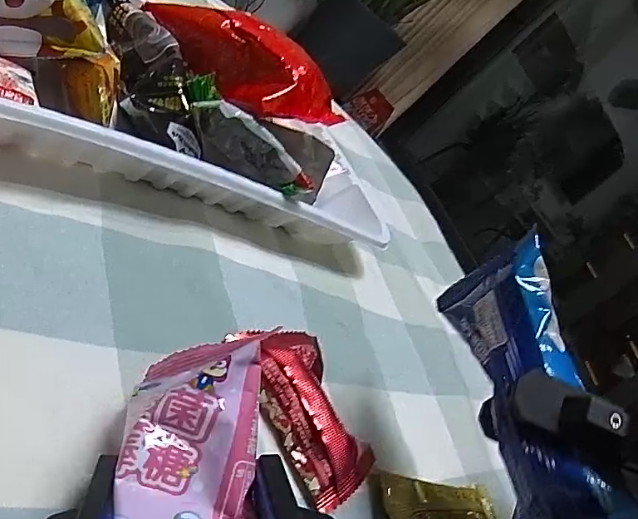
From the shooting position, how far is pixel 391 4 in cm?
236.4

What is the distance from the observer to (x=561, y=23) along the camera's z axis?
2787 millimetres

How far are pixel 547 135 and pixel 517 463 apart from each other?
10.560 feet

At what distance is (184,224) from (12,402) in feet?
0.395

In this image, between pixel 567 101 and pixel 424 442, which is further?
pixel 567 101

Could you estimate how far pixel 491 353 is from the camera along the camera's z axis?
0.635 feet

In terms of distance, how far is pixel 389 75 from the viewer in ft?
9.053

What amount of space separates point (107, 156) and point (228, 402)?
119 millimetres

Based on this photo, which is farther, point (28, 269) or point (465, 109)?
point (465, 109)

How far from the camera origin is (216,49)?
262 mm

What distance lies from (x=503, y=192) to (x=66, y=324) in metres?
3.222

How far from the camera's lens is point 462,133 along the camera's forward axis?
3.151 meters

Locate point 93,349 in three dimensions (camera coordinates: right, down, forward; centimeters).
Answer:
(-6.8, 2.7, 14.5)

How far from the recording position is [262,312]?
8.77 inches

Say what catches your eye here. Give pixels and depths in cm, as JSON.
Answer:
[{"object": "panda-print packet", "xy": [30, 12], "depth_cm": 17.5}, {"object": "shiny red bag", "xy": [247, 58], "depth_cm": 26.2}, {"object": "white ribbed plastic tray", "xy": [173, 176], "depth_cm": 20.4}]

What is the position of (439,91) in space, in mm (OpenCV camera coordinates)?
(787, -1048, 3072)

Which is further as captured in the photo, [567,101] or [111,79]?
[567,101]

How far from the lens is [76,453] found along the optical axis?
0.390 feet
